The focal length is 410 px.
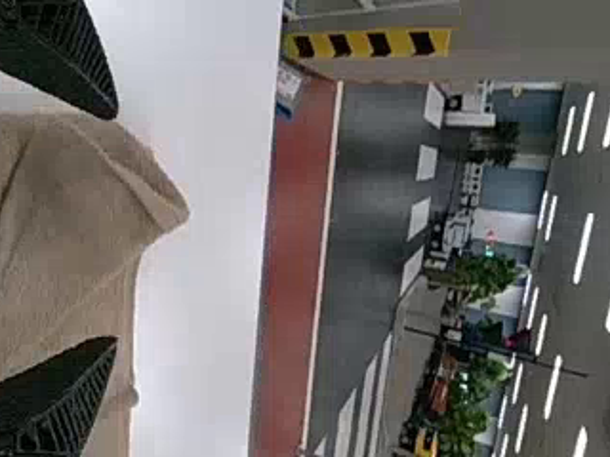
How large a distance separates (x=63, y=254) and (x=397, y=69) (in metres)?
2.249

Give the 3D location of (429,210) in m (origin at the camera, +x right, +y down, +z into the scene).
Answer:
(2.441, -0.359, 8.255)

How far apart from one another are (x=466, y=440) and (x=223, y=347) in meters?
10.556

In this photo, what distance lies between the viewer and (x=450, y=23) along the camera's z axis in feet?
5.678

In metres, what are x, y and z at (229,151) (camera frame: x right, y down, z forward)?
(-0.077, -0.079, 0.416)

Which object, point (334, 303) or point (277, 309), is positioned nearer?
point (277, 309)

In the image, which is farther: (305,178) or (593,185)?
(593,185)

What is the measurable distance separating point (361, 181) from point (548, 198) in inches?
406.42

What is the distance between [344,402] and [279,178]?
10.175ft

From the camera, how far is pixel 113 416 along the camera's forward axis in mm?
302

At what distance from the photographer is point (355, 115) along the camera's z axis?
11.278 ft

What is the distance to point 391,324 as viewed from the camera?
629.0 cm

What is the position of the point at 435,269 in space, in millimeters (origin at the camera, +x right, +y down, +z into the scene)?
(2641, 833, 8544)

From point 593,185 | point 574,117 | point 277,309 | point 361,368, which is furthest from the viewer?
point 574,117

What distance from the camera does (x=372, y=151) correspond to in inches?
158.61

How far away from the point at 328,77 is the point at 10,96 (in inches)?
98.66

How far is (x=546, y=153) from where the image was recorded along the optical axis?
41.828ft

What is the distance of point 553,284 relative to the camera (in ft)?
30.354

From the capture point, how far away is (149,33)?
11.83 inches

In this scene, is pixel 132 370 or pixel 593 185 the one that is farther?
pixel 593 185

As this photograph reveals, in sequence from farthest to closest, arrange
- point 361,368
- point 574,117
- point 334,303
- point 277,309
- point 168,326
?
point 574,117 > point 361,368 > point 334,303 > point 277,309 > point 168,326

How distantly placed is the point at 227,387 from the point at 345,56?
1.841 metres

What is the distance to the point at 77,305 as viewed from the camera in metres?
0.268
